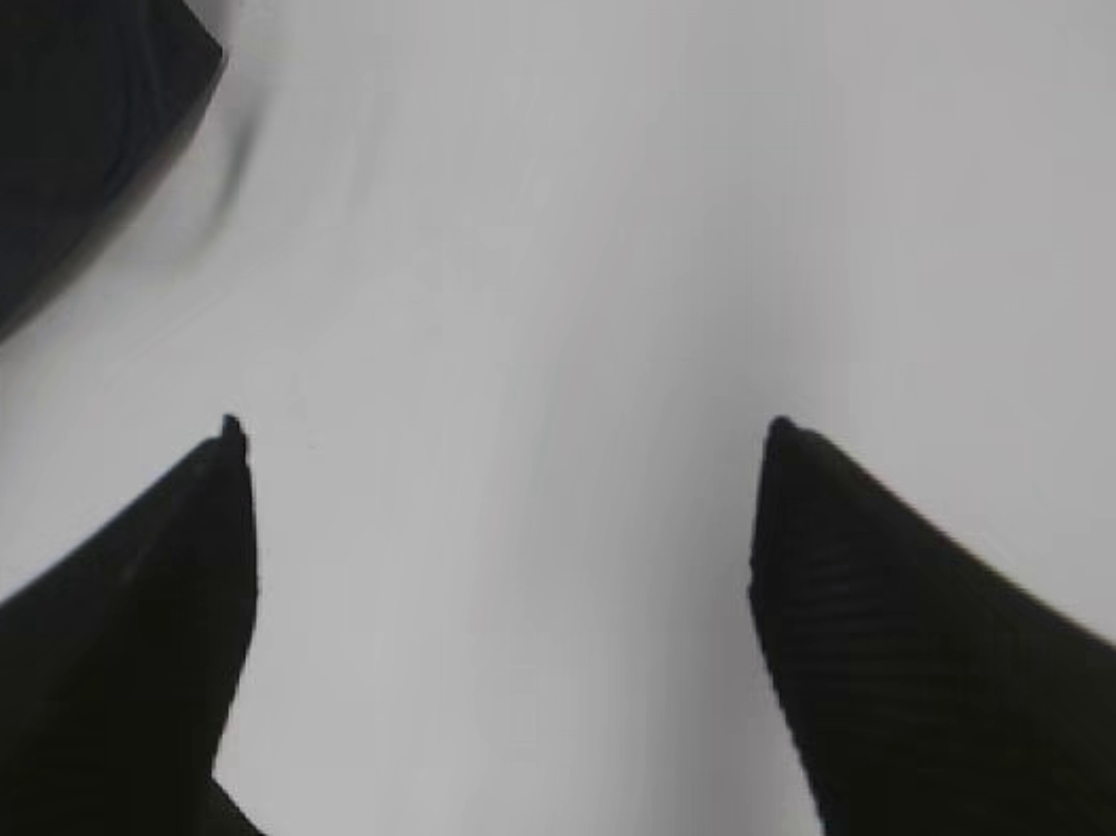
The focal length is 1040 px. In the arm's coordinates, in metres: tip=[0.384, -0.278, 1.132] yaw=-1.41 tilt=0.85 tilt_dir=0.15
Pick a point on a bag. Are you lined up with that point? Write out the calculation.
Bag: pixel (18, 53)
Spot straight below the gripper: (478, 693)
Error right in the image ≈ -0.189 m
Error up in the image ≈ 0.238 m
Image right, in the arm's axes = (cos(yaw), sin(yaw)) = (cos(-1.41), sin(-1.41)) = (0.160, -0.987)
Image up, in the arm's axes = (-sin(yaw), cos(yaw)) = (0.987, 0.160)
Move = error right × image right + error up × image up = -0.189 × (0.160, -0.987) + 0.238 × (0.987, 0.160) = (0.205, 0.225) m
Goal = tip + move = (0.384, -0.278) + (0.205, 0.225) = (0.589, -0.053) m
Length of the move = √(0.205² + 0.225²) = 0.304 m
Lined up (within 0.02 m)? 0.304 ≥ 0.02, so no
